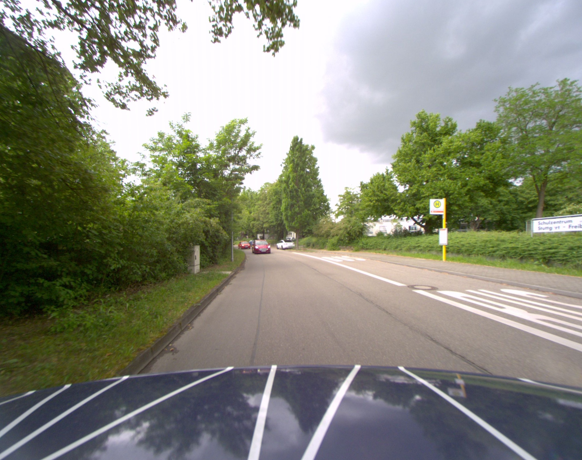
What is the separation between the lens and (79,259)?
4.97m

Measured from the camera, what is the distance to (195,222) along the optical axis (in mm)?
7283

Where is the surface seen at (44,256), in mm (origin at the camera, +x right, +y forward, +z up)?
(-5324, 4942, -578)

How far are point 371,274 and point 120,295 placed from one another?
9.58 m

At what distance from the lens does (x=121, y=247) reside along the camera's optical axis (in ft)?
17.9

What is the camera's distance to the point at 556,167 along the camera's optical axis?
17.8 m

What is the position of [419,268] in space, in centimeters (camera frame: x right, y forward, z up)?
(624, 1251, -190)

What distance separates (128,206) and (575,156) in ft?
78.8

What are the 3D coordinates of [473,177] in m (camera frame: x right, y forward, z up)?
(12.87, 18.67, 3.64)

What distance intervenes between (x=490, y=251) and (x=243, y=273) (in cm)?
1194

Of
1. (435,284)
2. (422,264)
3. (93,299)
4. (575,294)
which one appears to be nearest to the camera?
(93,299)

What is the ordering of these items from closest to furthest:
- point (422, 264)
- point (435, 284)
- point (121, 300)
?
point (121, 300) < point (435, 284) < point (422, 264)

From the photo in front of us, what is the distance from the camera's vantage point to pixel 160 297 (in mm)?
5666

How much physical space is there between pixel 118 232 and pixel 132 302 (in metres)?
1.62

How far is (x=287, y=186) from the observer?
31527mm

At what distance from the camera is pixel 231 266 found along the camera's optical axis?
13.6 metres

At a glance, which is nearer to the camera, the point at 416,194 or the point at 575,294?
the point at 575,294

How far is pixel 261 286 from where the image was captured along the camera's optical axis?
28.5 feet

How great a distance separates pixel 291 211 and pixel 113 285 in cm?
2558

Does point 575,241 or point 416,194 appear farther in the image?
point 416,194

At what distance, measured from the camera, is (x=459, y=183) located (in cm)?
1818

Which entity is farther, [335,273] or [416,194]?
[416,194]

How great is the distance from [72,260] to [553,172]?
84.0ft
